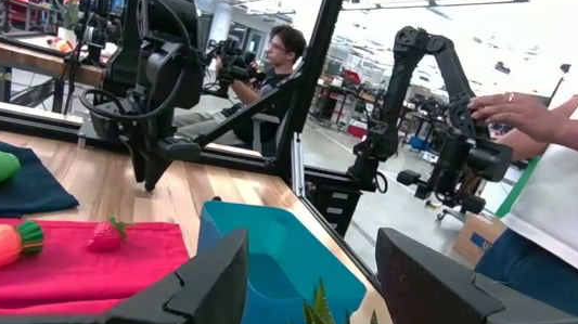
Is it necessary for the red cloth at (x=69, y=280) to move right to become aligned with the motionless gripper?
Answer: yes
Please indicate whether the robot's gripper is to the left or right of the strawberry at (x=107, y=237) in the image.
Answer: right
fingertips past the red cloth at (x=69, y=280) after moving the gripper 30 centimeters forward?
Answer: yes
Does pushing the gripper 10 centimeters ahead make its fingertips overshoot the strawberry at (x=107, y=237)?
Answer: no
